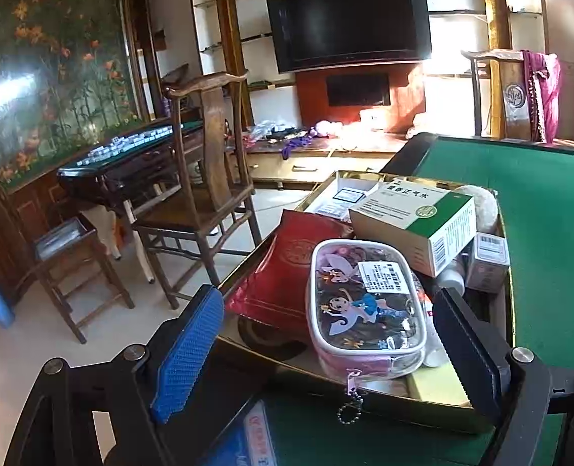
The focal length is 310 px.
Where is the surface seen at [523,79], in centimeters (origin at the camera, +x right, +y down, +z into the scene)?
(92.9, -61.4, 87.1)

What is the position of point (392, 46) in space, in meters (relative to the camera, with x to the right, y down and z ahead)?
(0.710, -1.317, 1.824)

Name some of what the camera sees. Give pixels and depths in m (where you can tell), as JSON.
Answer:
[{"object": "green-and-white medicine box", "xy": [412, 221], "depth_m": 0.230}, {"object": "blue leaflet", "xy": [250, 463], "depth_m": 0.166}, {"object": "red packet", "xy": [280, 277], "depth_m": 0.227}, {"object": "clear cartoon-print zip pouch", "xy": [367, 302]}, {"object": "gold tray", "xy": [438, 409], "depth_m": 0.145}]

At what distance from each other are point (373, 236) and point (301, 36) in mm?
2401

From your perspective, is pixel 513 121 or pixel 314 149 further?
pixel 314 149

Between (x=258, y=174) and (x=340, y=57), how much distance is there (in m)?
1.16

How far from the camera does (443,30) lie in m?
1.66

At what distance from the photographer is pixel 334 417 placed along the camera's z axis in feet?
0.62

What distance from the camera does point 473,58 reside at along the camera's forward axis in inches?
35.52

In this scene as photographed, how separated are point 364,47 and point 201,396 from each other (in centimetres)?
233.8

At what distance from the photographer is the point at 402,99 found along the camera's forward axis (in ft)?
6.88

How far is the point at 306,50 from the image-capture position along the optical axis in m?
2.15

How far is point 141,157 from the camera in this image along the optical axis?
4.518 feet

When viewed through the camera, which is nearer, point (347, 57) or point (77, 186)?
point (77, 186)

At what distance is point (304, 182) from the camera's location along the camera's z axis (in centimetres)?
235.4

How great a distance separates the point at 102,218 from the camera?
6.161 ft

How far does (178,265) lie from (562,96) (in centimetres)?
277.5

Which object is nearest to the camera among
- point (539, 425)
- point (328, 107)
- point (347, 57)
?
point (539, 425)
